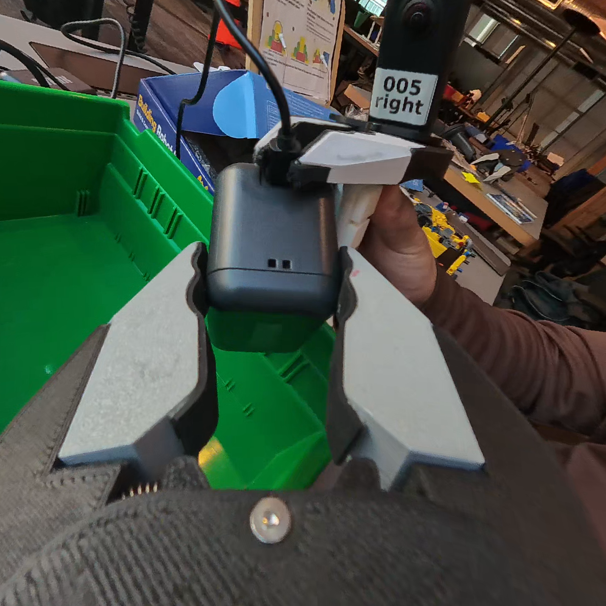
- Distance of the surface at (222, 30) from the lens?
(A) 1314 centimetres (B) 313 centimetres (C) 641 centimetres
- B
- Distance of the surface at (310, 183) from the lens?
(A) 13 centimetres (B) 22 centimetres
- A
- Distance of the surface at (96, 190) from the lens?
(A) 46 centimetres (B) 28 centimetres (C) 75 centimetres (D) 17 centimetres
- B
- Distance of the surface at (315, 177) from the lens?
(A) 12 centimetres (B) 1 centimetre (C) 6 centimetres (D) 3 centimetres
- A
